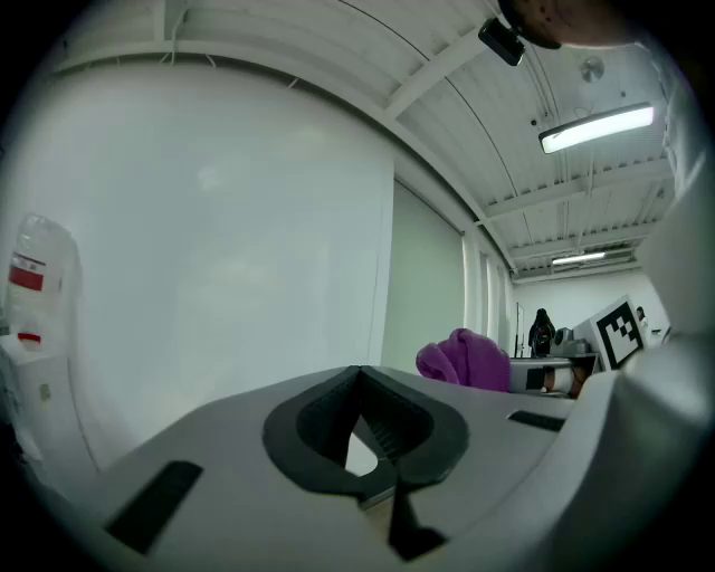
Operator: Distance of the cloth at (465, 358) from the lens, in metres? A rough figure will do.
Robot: 0.16 metres.
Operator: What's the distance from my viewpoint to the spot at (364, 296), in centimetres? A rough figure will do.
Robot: 93 centimetres.
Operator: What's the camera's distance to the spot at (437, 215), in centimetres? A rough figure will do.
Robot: 194 centimetres.
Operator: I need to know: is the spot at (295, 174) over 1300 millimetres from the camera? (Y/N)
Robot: N.
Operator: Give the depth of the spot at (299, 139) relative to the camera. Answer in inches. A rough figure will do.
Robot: 31 inches.
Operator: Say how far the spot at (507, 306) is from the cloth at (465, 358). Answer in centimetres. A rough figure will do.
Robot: 491 centimetres.
